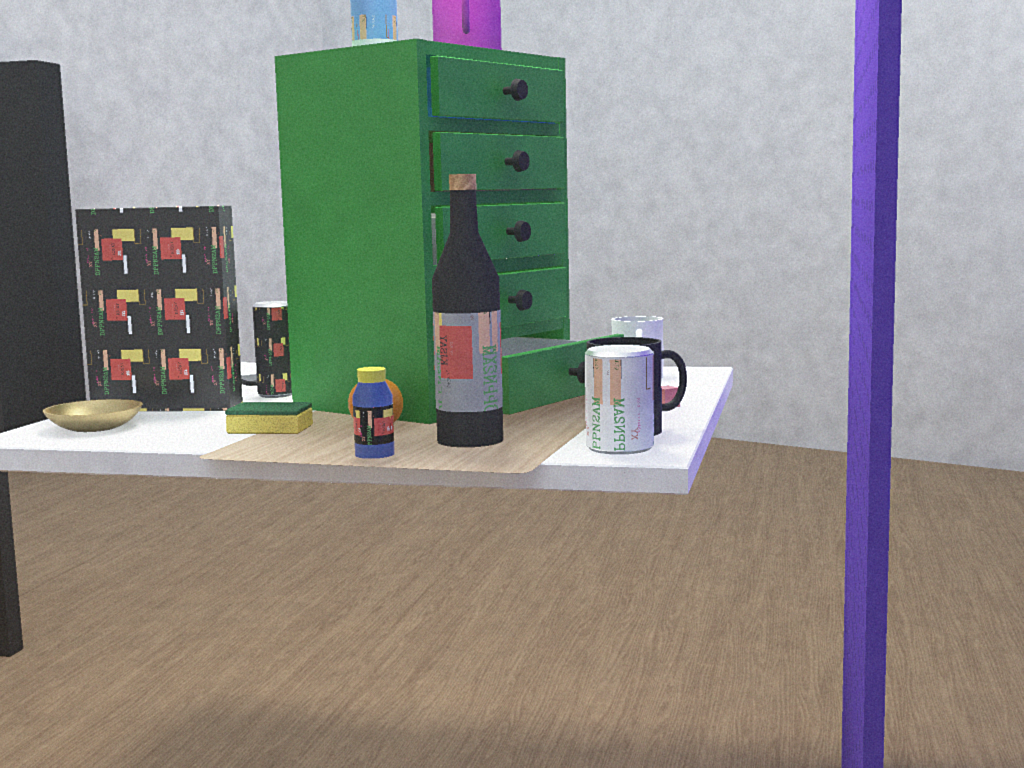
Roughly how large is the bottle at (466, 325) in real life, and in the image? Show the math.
Actual span ≈ 30.0 cm
Edge pixels: (462, 174), (470, 446)
Apparent span = sqrt((470 - 462)^2 + (446 - 174)^2) = 272 px
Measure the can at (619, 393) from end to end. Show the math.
Actual span ≈ 11.6 cm
Edge pixels: (619, 345), (619, 454)
Apparent span = 454 - 345 = 109 px
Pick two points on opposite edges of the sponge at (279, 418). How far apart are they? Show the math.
Actual span ≈ 10.3 cm
Edge pixels: (225, 418), (312, 418)
Apparent span = 312 - 225 = 87 px
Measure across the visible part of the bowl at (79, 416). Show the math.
Actual span ≈ 10.2 cm
Edge pixels: (48, 418), (136, 413)
Apparent span = sqrt((136 - 48)^2 + (418 - 413)^2) = 88 px
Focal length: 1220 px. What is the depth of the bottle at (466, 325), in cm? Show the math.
Distance from the camera = focal length * actual span / apparent span = 1220 * 30.0 / 272 = 134.6 cm
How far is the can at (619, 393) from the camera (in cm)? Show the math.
Distance from the camera = focal length * actual span / apparent span = 1220 * 11.6 / 109 = 129.8 cm
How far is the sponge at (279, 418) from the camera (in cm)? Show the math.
Distance from the camera = focal length * actual span / apparent span = 1220 * 10.3 / 87 = 144.4 cm
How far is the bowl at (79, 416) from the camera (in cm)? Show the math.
Distance from the camera = focal length * actual span / apparent span = 1220 * 10.2 / 88 = 141.4 cm
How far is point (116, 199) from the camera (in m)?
4.74
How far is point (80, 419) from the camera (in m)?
1.48
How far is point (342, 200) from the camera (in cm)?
154.6
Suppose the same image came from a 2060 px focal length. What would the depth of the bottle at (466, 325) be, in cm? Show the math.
Distance from the camera = focal length * actual span / apparent span = 2060 * 30.0 / 272 = 227.2 cm
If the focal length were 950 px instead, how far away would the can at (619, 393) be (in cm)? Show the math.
Distance from the camera = focal length * actual span / apparent span = 950 * 11.6 / 109 = 101.1 cm
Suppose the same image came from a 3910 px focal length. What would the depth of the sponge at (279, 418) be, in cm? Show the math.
Distance from the camera = focal length * actual span / apparent span = 3910 * 10.3 / 87 = 462.9 cm
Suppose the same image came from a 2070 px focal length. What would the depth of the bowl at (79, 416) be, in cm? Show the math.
Distance from the camera = focal length * actual span / apparent span = 2070 * 10.2 / 88 = 239.9 cm
